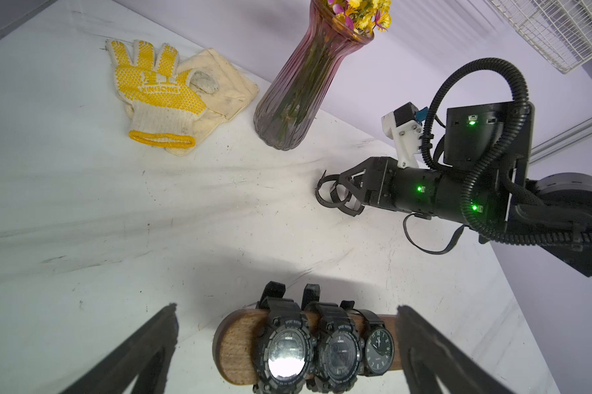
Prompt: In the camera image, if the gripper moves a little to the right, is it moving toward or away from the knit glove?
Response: away from

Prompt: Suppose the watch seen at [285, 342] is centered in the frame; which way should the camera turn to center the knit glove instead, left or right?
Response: left

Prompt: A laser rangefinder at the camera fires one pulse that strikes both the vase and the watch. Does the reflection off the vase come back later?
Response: yes

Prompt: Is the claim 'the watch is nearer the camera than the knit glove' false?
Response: no

